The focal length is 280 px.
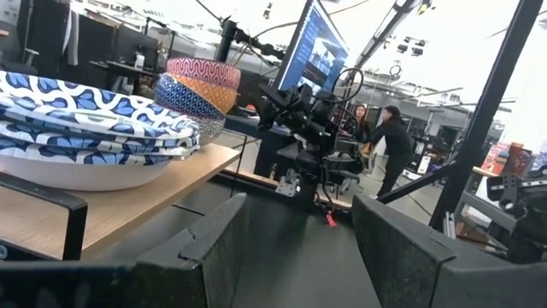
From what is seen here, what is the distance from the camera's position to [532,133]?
3479mm

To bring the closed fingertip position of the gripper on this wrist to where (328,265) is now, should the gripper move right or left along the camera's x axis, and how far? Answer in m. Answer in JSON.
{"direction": "right", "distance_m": 0.087}

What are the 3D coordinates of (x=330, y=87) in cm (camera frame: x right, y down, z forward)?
(25.3, -32.2, 128.6)

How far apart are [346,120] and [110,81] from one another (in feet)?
12.40

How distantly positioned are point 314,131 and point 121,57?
373.0 cm

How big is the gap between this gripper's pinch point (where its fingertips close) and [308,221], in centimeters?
59.8

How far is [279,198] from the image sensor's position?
0.79 meters

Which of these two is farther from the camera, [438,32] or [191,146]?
[438,32]

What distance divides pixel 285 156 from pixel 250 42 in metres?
0.50

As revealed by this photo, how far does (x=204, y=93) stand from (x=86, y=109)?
0.15 meters

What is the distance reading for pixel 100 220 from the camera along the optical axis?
0.19 meters

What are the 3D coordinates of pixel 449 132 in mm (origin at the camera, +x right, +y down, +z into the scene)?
(2670, -380, 4213)

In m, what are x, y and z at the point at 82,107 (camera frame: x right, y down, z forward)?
(-0.216, -0.055, 0.307)

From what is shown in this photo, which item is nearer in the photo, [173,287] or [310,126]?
[173,287]

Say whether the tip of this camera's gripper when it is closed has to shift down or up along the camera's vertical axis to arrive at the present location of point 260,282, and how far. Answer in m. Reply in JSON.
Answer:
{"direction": "down", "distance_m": 0.168}

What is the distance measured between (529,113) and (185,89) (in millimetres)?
4634

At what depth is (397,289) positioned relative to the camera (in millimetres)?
75

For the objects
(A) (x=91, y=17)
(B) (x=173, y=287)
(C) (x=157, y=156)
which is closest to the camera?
(B) (x=173, y=287)

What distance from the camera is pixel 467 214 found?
3.19 metres

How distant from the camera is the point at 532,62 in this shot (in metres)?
3.48

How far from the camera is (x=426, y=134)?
4262 millimetres

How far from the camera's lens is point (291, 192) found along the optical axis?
79.8 centimetres

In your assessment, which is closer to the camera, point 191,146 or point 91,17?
point 191,146

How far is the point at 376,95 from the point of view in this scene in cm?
418.7

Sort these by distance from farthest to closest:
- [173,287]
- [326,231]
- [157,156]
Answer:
[326,231] > [157,156] > [173,287]

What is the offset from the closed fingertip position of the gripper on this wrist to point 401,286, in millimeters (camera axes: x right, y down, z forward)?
(23, 15, -37)

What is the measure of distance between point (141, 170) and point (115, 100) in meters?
0.16
